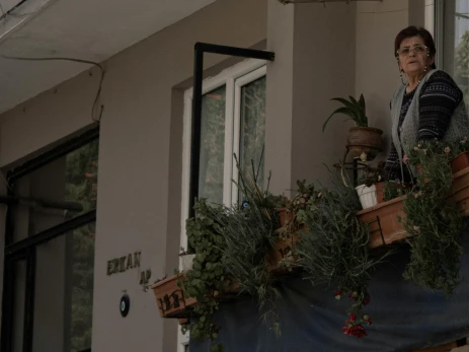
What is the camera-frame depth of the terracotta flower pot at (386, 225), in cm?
1521.2
